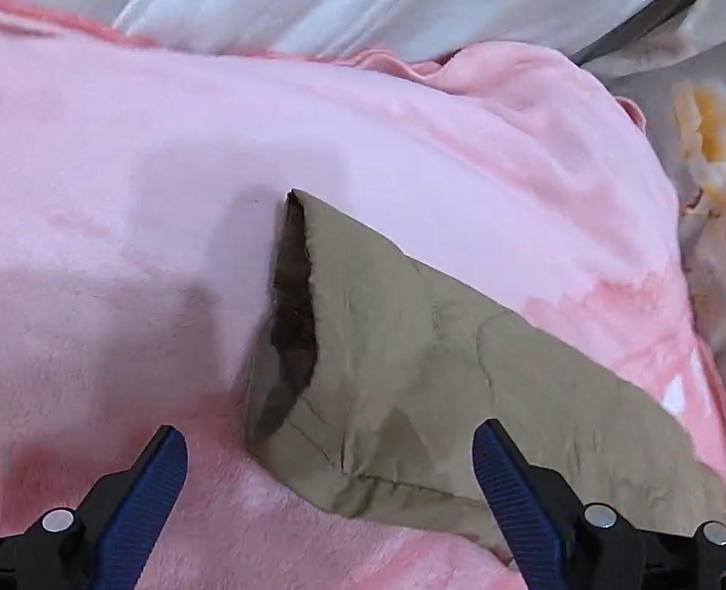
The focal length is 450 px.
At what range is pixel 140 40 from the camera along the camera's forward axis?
6.77 inches

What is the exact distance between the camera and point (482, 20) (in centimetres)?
33.3

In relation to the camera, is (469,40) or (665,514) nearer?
(665,514)

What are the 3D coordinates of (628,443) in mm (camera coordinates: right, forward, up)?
(179, 250, -97)

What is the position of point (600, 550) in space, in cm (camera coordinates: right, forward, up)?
(4.2, 6.1, -4.4)

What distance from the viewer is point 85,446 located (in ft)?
0.32

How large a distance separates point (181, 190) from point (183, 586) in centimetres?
13.0

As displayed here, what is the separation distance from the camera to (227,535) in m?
0.11

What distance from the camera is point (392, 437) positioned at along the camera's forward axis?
0.14 m

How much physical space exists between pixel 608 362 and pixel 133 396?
0.35 m

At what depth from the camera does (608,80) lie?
1.498ft

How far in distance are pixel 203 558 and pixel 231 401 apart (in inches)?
1.93

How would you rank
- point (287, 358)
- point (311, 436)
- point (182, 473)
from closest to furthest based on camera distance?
point (182, 473)
point (311, 436)
point (287, 358)

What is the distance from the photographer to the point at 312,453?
0.12 metres

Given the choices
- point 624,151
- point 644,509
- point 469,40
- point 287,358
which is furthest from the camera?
point 624,151

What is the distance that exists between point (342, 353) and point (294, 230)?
5.8 centimetres

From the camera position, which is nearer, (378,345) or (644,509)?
(378,345)

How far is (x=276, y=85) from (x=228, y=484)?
18.5 cm

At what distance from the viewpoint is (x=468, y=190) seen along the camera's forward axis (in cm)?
28.2

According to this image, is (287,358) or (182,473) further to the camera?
(287,358)

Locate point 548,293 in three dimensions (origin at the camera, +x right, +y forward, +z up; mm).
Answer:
(136, 309, 1)

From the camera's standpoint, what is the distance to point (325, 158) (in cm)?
20.7

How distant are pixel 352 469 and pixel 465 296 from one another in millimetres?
113
